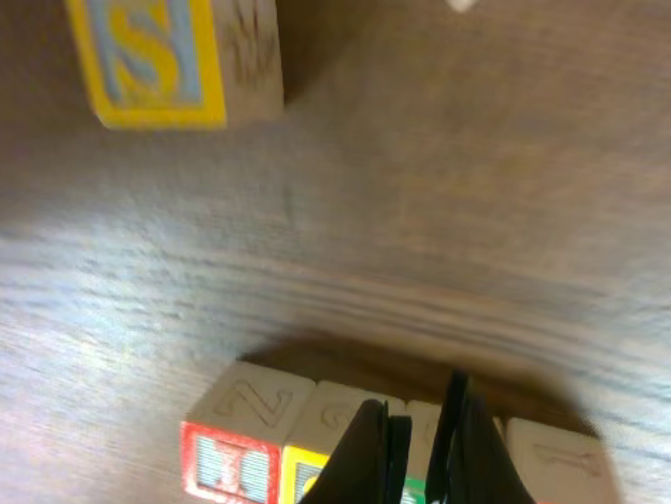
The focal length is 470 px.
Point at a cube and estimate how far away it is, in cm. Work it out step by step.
Pixel: (234, 430)
Opposite edges: (187, 417), (284, 447)
Span in the image = √((284 - 187)² + (447 - 417)²) = 102 px
Real span ≈ 2.9 cm
Distance from the camera = focal length × real span / span in the image = 470 × 2.9 / 102 = 13.4 cm
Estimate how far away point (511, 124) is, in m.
0.112
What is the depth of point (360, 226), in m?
0.127
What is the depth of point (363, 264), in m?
0.131
